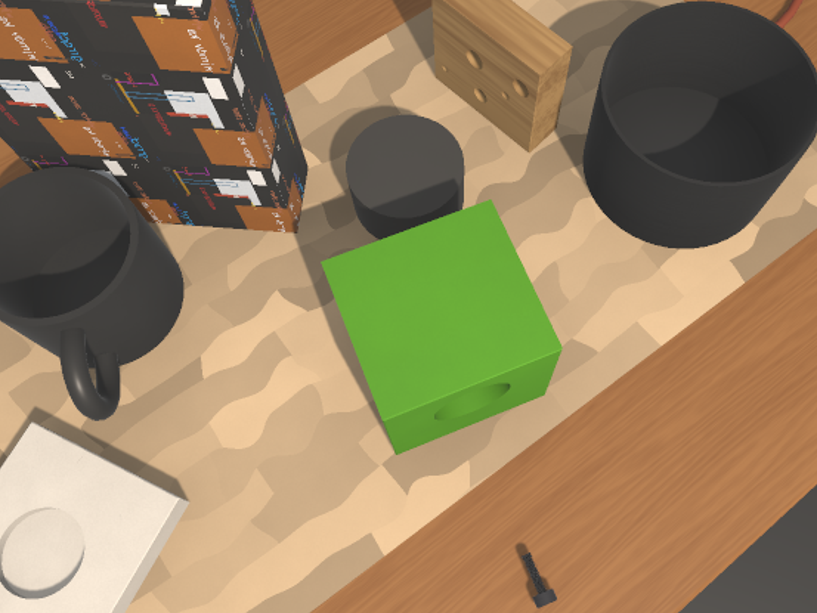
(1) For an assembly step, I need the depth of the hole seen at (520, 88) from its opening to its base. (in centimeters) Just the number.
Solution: 0.3
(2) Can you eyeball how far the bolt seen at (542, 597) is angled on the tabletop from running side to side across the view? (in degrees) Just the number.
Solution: 68
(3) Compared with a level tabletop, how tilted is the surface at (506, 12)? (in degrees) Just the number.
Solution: 0
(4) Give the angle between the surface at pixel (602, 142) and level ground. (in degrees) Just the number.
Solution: 89
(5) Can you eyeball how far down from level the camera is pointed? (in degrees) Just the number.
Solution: 68
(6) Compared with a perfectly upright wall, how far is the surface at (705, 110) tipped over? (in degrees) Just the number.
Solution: 90
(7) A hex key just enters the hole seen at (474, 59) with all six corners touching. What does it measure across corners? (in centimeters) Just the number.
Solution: 1.1
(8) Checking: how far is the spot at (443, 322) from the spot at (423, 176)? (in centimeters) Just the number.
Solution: 9.5
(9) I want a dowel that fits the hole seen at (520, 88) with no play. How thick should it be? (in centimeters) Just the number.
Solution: 1.0
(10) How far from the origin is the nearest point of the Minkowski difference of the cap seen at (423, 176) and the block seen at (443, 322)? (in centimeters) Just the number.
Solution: 2.3
